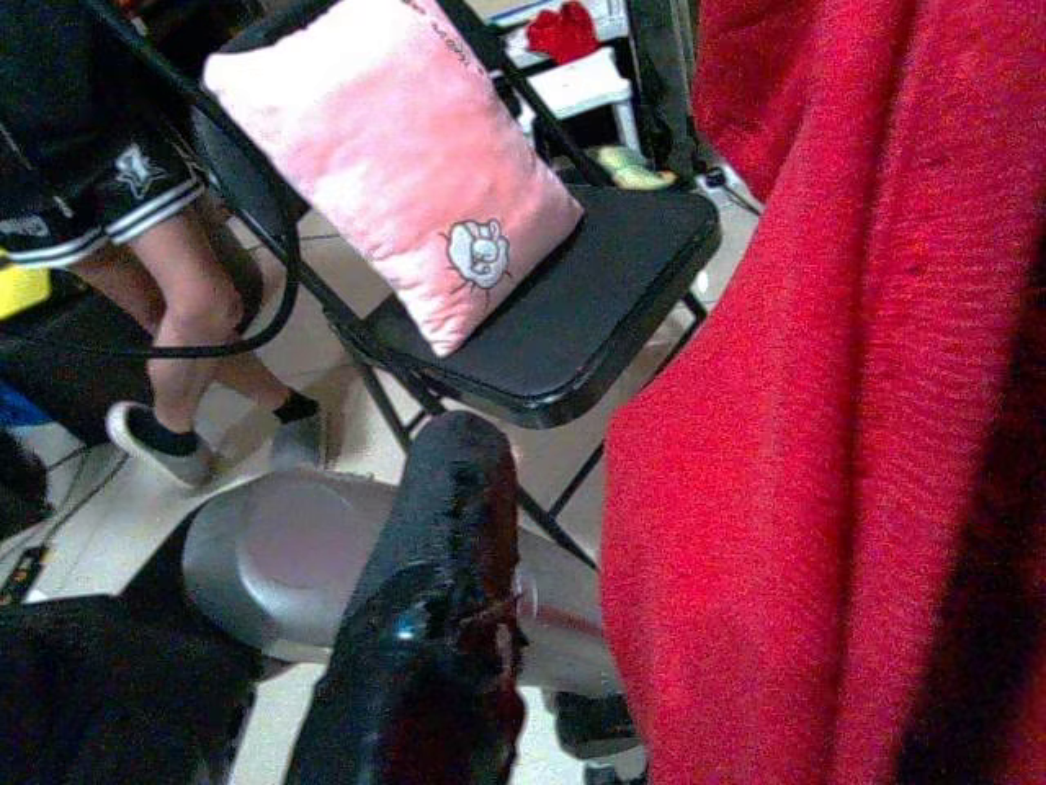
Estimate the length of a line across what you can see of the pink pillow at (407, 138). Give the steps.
Actual size ≈ 24.8 cm
Edge pixels: (323, 212), (485, 72)
Apparent size = √((485 − 323)² + (212 − 72)²) = 214 px
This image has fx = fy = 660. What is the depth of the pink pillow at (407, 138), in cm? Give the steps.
Depth = focal length × actual size / apparent size = 660 × 24.8 / 214 = 76.5 cm
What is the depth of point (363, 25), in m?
0.706
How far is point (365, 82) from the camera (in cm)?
69.7
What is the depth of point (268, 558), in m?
0.292
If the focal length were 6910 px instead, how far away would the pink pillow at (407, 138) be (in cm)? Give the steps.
Depth = focal length × actual size / apparent size = 6910 × 24.8 / 214 = 800.8 cm
